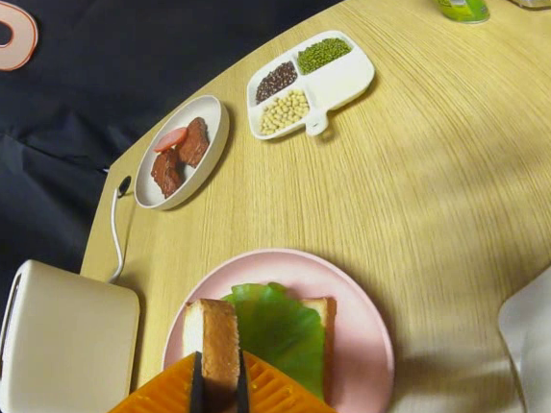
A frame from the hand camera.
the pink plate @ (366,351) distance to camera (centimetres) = 17
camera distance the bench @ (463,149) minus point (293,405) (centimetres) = 11
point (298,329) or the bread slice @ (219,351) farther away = point (298,329)
